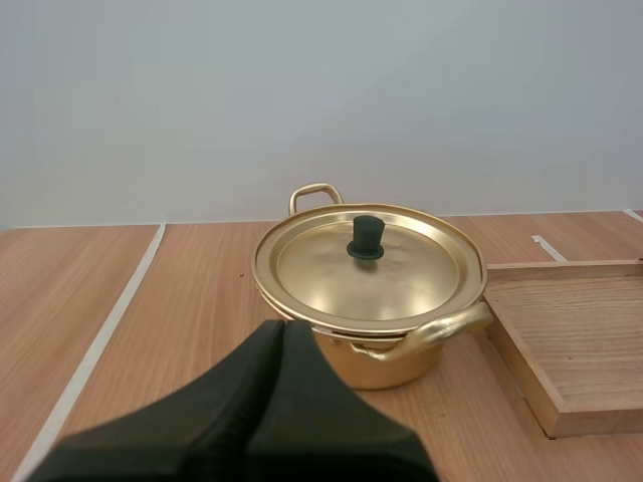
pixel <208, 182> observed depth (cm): 47.0
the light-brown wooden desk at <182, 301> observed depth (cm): 36.1
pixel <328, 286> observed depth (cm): 26.4
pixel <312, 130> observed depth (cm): 44.7
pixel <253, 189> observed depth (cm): 47.8
